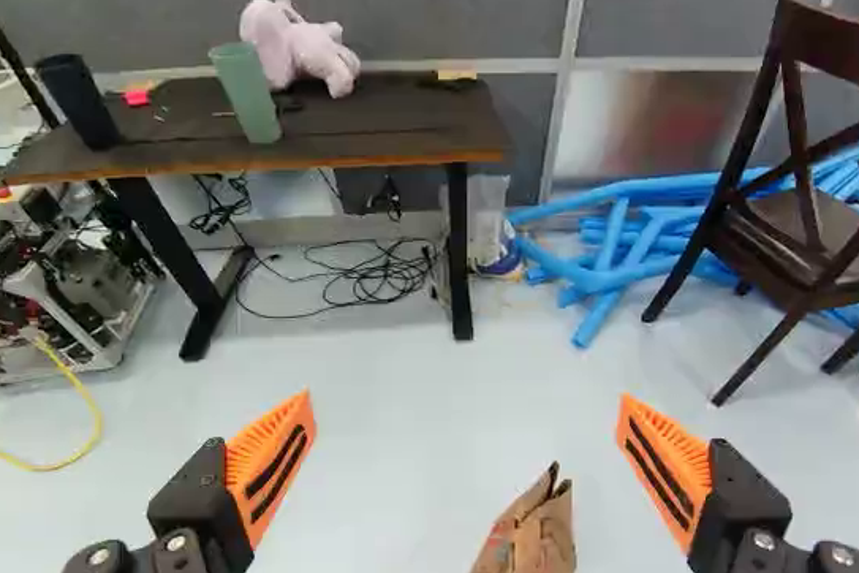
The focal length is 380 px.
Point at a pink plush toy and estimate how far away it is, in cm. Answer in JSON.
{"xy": [299, 48], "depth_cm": 96.4}
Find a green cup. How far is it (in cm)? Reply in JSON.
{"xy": [245, 91], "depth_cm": 72.6}
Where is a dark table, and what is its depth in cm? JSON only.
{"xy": [342, 141], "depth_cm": 83.1}
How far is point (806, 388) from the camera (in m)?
1.17
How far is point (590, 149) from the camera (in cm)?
149.9
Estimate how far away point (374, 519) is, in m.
0.90
